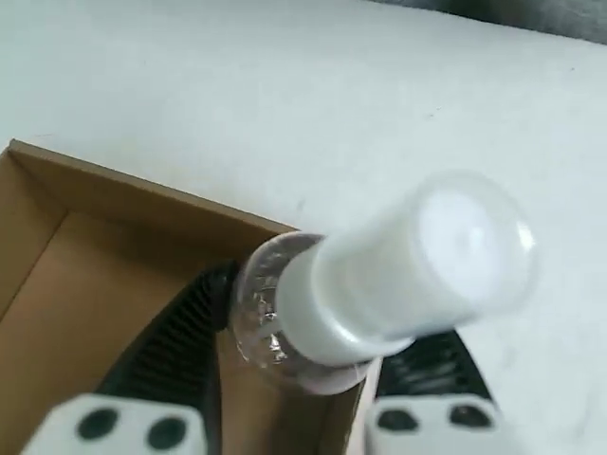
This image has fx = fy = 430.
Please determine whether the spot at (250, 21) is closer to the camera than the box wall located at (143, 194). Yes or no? no
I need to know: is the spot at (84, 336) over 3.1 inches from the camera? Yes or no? yes
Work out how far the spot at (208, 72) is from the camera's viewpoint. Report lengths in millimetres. 256 millimetres
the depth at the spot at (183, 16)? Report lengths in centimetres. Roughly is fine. 28 centimetres
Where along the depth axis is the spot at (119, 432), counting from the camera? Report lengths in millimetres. 71 millimetres
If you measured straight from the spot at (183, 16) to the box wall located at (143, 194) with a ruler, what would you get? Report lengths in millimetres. 160 millimetres
